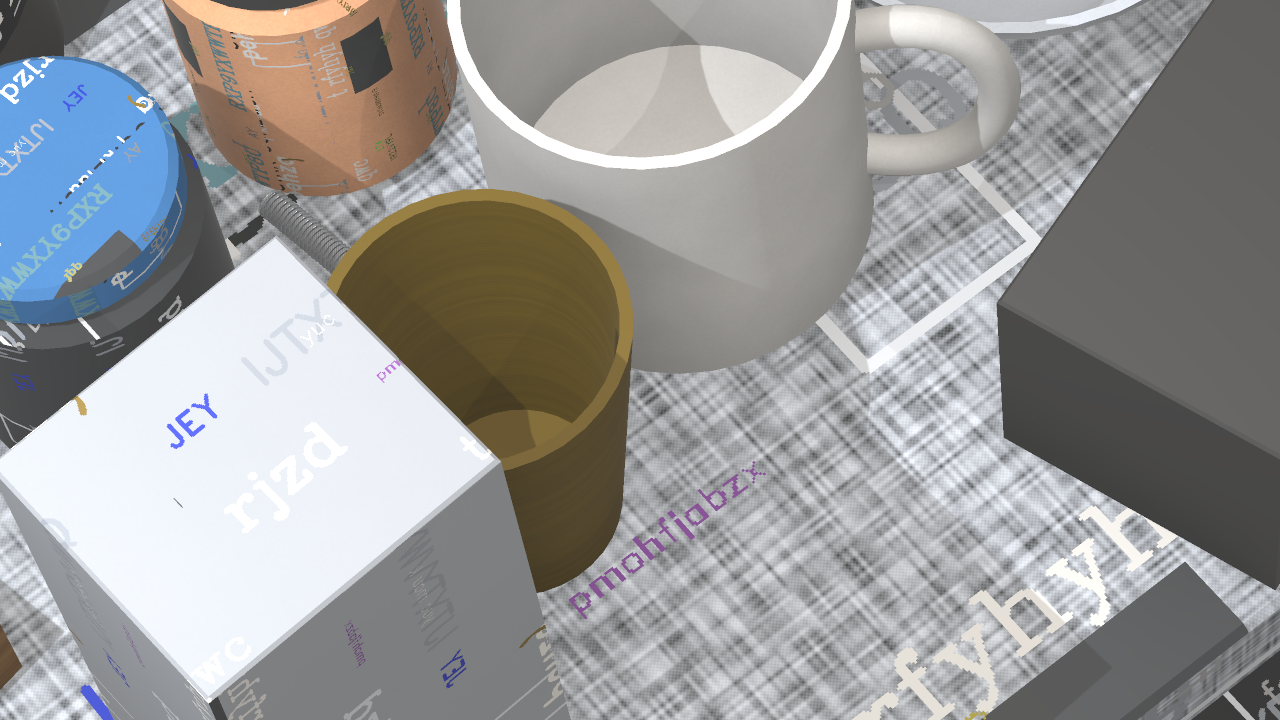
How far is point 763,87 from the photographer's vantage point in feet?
3.859

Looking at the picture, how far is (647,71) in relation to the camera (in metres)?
1.181

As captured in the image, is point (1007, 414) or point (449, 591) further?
point (1007, 414)

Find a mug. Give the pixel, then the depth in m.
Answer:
(737, 203), 1.079 m

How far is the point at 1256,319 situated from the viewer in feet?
3.480

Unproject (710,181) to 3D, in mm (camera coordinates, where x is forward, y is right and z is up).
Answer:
(1066, 16, 40)

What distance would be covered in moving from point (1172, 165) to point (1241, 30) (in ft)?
0.126

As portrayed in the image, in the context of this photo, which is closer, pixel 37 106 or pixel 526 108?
pixel 37 106

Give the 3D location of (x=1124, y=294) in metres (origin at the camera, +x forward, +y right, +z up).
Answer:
(1.067, 0.108, 0.015)

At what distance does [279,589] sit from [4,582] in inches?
9.05

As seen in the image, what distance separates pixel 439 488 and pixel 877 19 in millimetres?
207

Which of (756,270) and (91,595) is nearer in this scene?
(91,595)

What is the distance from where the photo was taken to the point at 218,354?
0.948m

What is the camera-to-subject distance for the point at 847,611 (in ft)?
3.660

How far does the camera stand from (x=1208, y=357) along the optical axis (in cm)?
105.8

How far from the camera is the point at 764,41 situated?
3.843 feet

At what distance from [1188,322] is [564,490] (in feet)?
0.471

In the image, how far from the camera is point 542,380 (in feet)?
3.706
